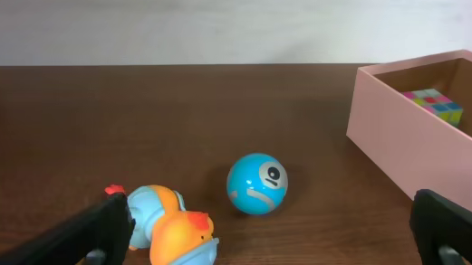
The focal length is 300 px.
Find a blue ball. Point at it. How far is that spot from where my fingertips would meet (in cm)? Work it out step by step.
Where the fingertips would meet: pixel (271, 206), depth ≈ 9.5 cm
Blue ball: pixel (256, 177), depth ≈ 26.0 cm
Forward = object depth − fingertip depth = 26.0 − 9.5 = 16.5 cm
Right of the fingertips ≈ -1.5 cm
Down from the fingertips ≈ 3.3 cm
Straight-line distance = √(forward² + right² + down²) = √(16.5² + (-1.5)² + 3.3²) = 16.9 cm
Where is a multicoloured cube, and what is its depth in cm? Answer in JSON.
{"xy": [429, 99], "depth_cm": 38.1}
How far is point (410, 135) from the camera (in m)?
0.300
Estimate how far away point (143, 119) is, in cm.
43.4
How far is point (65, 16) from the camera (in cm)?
55.1
